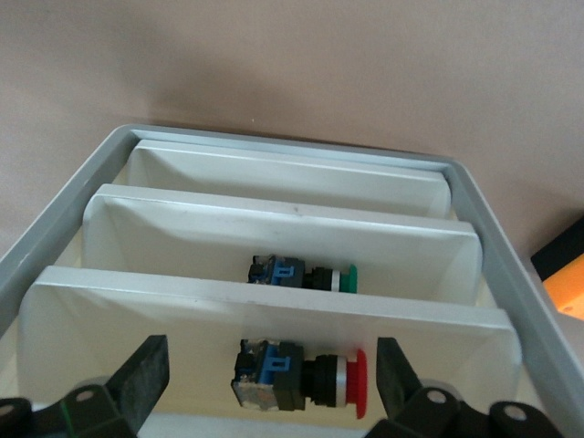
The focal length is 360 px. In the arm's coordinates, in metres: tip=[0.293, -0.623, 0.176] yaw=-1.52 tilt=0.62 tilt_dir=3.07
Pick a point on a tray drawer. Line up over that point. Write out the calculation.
Tray drawer: at (275, 306)
Going straight down, the gripper lands at: (279, 305)
Offset right in the image ~ -0.002 m
Offset up in the image ~ 0.001 m
Image right, in the arm's axes = (cos(yaw), sin(yaw)) = (cos(-1.52), sin(-1.52)) = (0.051, -0.999)
Image up, in the arm's axes = (-sin(yaw), cos(yaw)) = (0.999, 0.051)
Move = offset right * image right + offset up * image up = -0.002 * (0.051, -0.999) + 0.001 * (0.999, 0.051) = (0.001, 0.002) m
Target = tip + move = (0.293, -0.623) + (0.001, 0.002) = (0.294, -0.621) m
Length of the move = sqrt(0.001**2 + 0.002**2) = 0.002 m
Lined up before moving (within 0.02 m)? 0.002 < 0.02, so yes
